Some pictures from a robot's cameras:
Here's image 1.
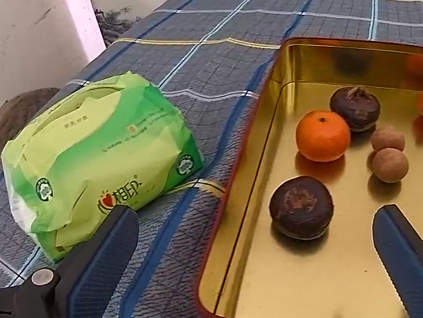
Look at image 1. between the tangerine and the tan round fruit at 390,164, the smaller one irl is the tan round fruit.
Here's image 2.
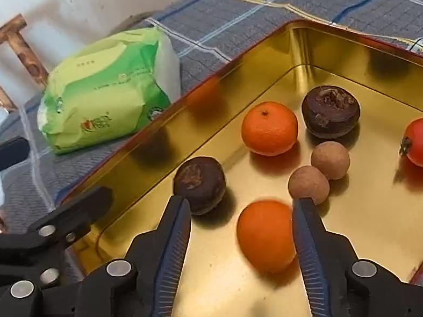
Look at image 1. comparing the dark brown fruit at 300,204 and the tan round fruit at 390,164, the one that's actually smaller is the tan round fruit.
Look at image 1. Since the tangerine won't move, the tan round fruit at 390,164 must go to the left in the image to meet it.
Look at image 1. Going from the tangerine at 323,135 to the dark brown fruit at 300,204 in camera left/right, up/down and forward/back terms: 2 cm to the left, 4 cm down and 4 cm back.
